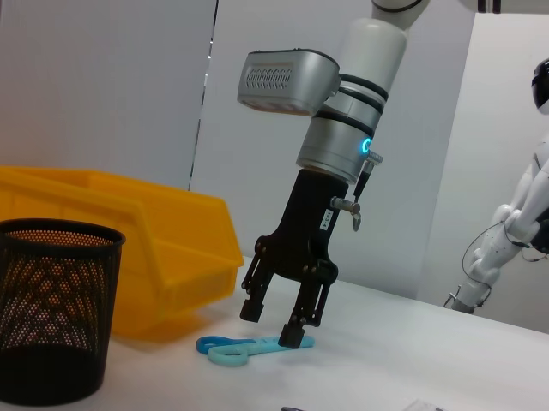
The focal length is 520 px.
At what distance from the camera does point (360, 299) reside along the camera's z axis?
2.357ft

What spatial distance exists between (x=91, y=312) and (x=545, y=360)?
0.511 m

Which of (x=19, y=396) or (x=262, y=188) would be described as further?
(x=262, y=188)

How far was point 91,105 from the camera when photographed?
2.105 ft

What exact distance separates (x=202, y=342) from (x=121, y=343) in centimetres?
6.9

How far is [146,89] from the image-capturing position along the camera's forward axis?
2.409 ft

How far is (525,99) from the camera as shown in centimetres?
217.5

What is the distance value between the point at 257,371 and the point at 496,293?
2123 millimetres

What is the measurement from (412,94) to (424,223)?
194 mm

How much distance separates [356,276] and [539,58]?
1.798 meters

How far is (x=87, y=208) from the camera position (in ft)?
1.482

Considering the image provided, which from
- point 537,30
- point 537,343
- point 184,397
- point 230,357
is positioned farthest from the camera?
point 537,30

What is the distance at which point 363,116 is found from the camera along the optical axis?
46.8cm

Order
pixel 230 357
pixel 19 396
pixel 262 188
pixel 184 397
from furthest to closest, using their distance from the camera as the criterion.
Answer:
1. pixel 262 188
2. pixel 230 357
3. pixel 184 397
4. pixel 19 396

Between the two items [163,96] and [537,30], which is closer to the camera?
[163,96]

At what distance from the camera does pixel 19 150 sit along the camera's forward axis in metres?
0.559

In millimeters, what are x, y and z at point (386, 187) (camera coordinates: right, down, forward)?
(180, -31, 798)

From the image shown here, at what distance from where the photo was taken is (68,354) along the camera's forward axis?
33.6 cm

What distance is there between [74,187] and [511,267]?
2.183 m

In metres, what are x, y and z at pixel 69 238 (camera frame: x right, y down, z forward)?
(-0.148, 0.023, 0.389)

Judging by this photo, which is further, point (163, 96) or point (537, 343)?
point (163, 96)

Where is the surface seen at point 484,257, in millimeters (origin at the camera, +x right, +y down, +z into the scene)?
(744, 171, 1818)

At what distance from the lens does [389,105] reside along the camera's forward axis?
0.789 m
